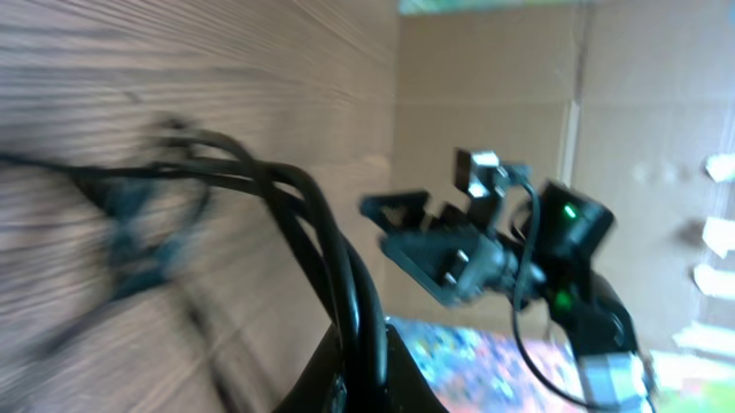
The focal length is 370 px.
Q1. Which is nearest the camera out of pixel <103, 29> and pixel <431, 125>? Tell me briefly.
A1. pixel <103, 29>

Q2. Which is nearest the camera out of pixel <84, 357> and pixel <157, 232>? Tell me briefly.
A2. pixel <84, 357>

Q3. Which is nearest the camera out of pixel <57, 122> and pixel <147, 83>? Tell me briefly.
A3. pixel <57, 122>

